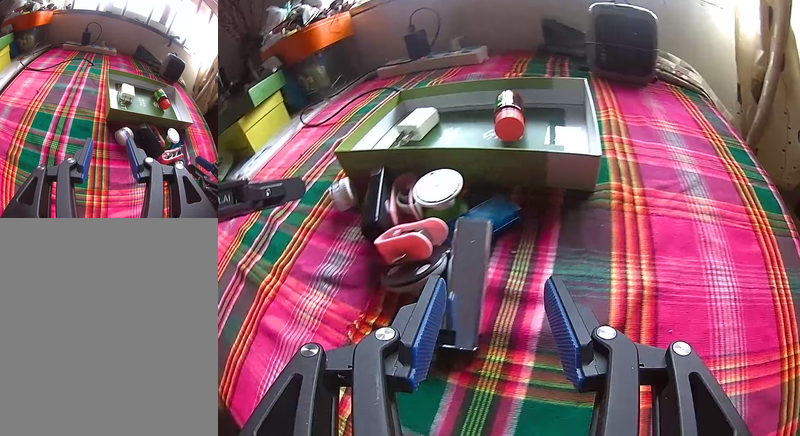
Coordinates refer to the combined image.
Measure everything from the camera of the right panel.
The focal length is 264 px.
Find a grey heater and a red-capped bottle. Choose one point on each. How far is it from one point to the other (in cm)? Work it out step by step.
Grey heater: pixel (623, 43), depth: about 30.1 cm
Red-capped bottle: pixel (509, 120), depth: about 22.6 cm
Gap across the image: about 25.5 cm
Depth gap = 30.1 - 22.6 = 7.5 cm
Distance = sqrt(gap across the image^2 + depth gap^2) = sqrt(25.5^2 + 7.5^2) = 26.6 cm
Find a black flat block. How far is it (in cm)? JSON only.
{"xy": [469, 268], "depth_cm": 14.1}
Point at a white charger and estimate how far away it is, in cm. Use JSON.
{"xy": [417, 124], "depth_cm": 26.1}
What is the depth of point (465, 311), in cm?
12.9
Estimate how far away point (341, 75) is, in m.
0.574
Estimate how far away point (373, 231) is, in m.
0.168
